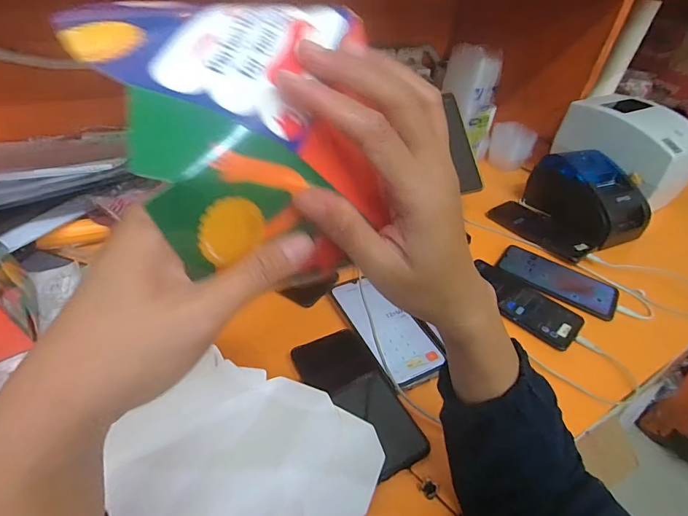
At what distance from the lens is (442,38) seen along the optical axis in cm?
106.1

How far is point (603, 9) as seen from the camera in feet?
2.375

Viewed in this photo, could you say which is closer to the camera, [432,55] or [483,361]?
[483,361]

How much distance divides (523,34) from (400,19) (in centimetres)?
35.1

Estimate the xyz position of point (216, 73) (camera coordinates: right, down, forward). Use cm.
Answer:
(-4.9, -7.2, 16.3)

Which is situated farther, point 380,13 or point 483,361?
point 380,13

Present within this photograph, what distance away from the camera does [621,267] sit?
61.9 centimetres

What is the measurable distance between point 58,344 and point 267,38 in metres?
0.143

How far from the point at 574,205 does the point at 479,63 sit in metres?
0.293

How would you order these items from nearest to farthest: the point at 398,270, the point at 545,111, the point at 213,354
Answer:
the point at 398,270
the point at 213,354
the point at 545,111

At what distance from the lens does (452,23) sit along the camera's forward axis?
1.026m

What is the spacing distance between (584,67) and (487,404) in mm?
791

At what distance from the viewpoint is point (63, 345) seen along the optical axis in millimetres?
141

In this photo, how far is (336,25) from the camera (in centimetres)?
19.5

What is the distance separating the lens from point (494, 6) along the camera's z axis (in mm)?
929

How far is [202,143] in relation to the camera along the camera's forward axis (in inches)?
6.07

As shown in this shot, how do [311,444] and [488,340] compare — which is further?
[311,444]

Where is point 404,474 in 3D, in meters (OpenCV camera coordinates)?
(0.055, 0.195, 0.367)

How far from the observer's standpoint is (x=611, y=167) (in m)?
0.677

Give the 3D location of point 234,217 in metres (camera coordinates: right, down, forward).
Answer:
(-0.043, -0.016, 0.166)

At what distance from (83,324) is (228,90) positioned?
0.099m

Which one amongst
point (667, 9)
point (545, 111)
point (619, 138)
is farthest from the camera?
point (667, 9)

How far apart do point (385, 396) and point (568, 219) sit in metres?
0.459
